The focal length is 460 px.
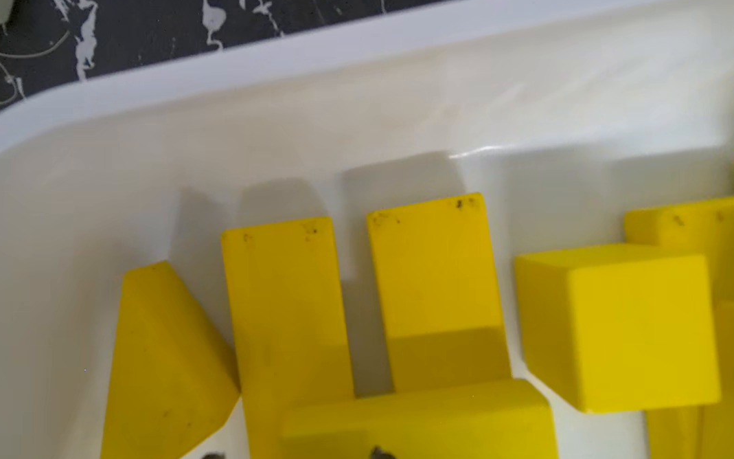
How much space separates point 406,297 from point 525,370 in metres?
0.042

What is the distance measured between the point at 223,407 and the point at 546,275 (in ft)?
0.270

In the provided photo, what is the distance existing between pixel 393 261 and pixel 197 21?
86 mm

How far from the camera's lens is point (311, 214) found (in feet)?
0.420

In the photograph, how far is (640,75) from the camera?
0.329 feet

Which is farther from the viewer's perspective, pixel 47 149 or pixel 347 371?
pixel 347 371

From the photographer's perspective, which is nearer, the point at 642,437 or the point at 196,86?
the point at 196,86

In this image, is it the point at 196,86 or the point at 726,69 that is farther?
the point at 726,69

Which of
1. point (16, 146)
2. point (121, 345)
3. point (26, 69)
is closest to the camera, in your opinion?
point (16, 146)

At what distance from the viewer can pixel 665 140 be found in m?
0.133

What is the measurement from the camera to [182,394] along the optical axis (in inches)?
4.09

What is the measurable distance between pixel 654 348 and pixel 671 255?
19 mm

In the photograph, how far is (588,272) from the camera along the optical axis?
10.5 cm

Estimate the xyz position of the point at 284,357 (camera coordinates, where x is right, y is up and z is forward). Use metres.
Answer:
(-0.022, -0.031, 0.117)

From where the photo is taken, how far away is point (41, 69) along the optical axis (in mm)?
126

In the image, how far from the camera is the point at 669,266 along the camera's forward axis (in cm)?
10.6

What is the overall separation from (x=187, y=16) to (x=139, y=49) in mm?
17

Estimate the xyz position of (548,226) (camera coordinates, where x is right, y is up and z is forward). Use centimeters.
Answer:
(4.7, 0.1, 13.3)

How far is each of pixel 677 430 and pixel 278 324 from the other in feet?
0.322

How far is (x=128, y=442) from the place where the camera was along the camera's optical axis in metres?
0.102

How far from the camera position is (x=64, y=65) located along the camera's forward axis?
0.416ft

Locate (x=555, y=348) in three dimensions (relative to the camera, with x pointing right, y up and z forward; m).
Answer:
(0.042, -0.026, 0.115)

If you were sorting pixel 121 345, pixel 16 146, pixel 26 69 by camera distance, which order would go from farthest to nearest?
pixel 26 69 > pixel 121 345 > pixel 16 146
